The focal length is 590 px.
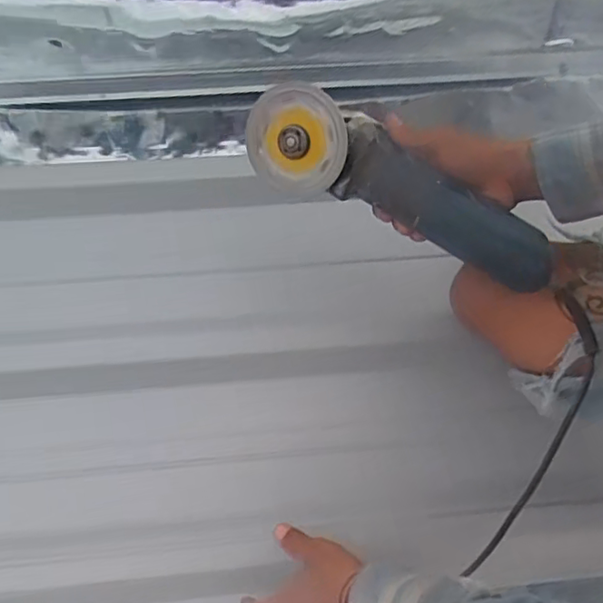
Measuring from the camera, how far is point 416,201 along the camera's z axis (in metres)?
0.513

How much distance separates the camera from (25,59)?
799mm

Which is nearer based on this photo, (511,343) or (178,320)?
(511,343)

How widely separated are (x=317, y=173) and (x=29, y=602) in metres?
0.501

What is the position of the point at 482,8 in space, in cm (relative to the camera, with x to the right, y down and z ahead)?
(24.8, -40.1, 80.3)

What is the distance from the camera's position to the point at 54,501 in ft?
1.971

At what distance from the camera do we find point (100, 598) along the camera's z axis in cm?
58.2

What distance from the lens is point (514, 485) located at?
2.049ft

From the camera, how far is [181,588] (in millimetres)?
588

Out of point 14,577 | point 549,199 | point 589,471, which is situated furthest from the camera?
point 589,471

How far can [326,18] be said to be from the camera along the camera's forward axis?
2.563ft

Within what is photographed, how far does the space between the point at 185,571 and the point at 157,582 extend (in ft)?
0.097

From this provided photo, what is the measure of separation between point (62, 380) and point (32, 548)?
16.7cm

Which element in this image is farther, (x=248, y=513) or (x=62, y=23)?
(x=62, y=23)

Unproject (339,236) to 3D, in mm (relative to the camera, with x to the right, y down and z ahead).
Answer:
(46, -79, 715)

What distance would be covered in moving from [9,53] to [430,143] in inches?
24.19

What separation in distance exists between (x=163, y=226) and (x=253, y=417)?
251mm

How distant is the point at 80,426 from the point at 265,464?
203mm

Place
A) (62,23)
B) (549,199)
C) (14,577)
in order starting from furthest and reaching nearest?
(62,23)
(14,577)
(549,199)

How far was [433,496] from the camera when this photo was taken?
62.5 centimetres

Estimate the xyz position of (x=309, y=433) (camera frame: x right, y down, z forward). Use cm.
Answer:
(0.8, 14.5, 64.4)

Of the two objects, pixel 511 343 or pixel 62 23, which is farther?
pixel 62 23

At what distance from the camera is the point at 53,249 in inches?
27.07
